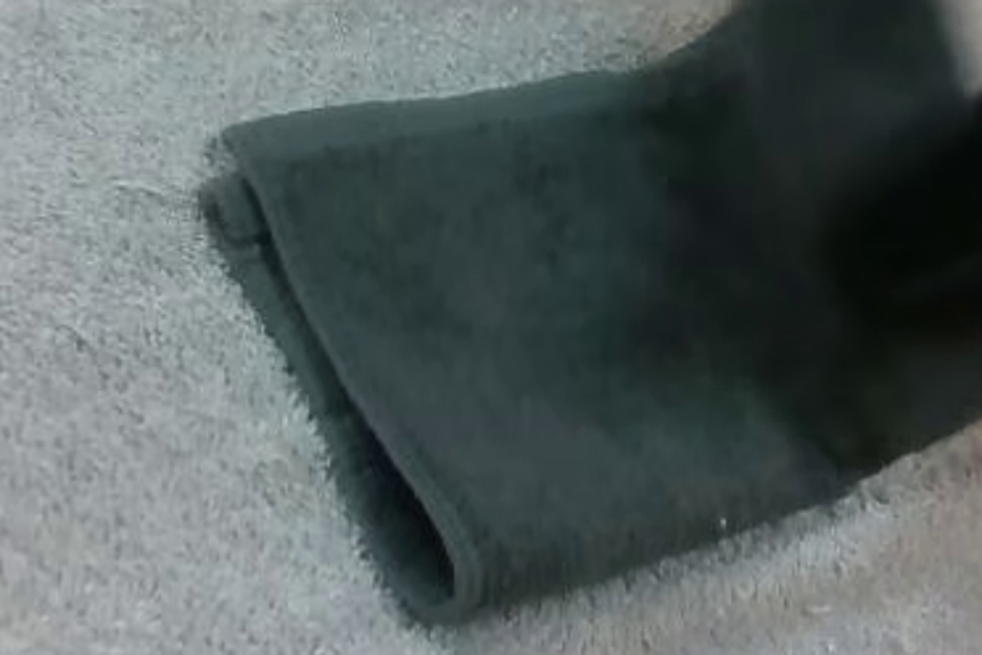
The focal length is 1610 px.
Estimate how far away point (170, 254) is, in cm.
37.2
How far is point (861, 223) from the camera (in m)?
0.39
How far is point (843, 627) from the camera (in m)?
0.42
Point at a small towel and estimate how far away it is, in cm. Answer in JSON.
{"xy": [574, 339], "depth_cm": 41.3}
